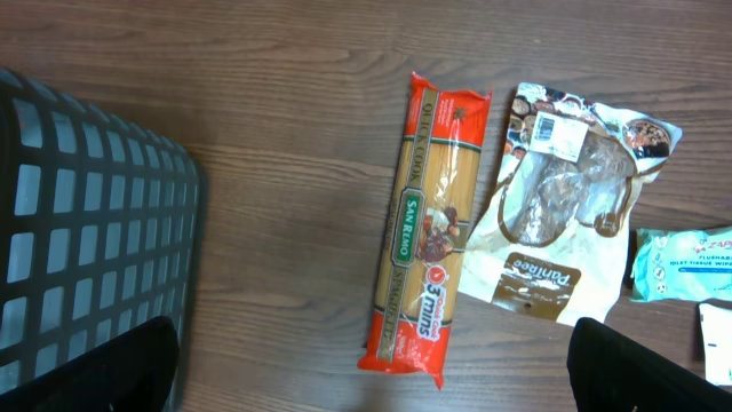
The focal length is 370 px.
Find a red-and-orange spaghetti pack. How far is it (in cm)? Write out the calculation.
Pixel: (428, 224)
Endpoints: (400, 372), (453, 92)
Apparent size = sqrt((453 - 400)^2 + (372 - 92)^2) = 285 px
True size: about 28.5 cm
Distance = focal length * true size / apparent size = 370 * 28.5 / 285 = 37.0 cm
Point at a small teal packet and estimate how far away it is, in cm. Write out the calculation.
Pixel: (682, 264)
Endpoints: (681, 232), (682, 299)
Apparent size = sqrt((682 - 681)^2 + (299 - 232)^2) = 67 px
True size: about 6.5 cm
Distance = focal length * true size / apparent size = 370 * 6.5 / 67 = 35.9 cm
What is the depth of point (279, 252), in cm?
42.5
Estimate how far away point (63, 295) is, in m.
0.23
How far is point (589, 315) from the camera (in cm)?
37.8
